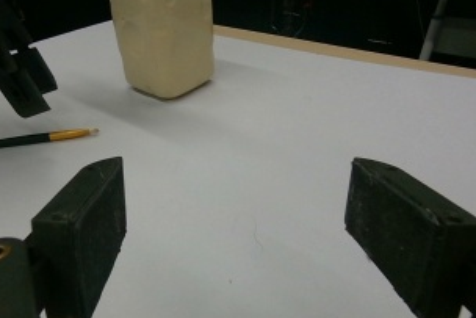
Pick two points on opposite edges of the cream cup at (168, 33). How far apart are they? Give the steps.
Actual size ≈ 9.8 cm
Edge pixels: (117, 44), (212, 25)
Size in the image = sqrt((212 - 117)^2 + (44 - 25)^2) = 97 px
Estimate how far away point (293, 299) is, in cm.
16.8
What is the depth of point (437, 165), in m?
0.24
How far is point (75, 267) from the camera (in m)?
0.07
